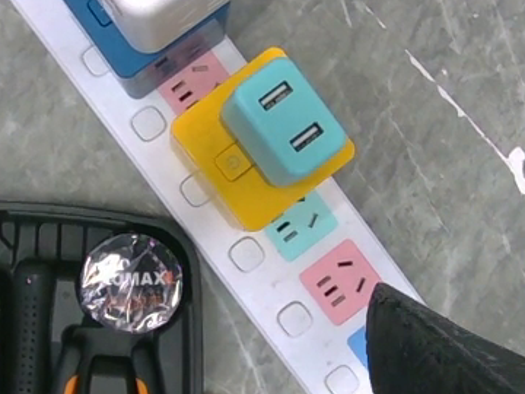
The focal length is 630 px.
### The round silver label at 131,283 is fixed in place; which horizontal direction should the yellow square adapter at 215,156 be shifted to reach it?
left

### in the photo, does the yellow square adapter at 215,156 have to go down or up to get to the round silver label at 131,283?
down

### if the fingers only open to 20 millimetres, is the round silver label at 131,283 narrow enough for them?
no

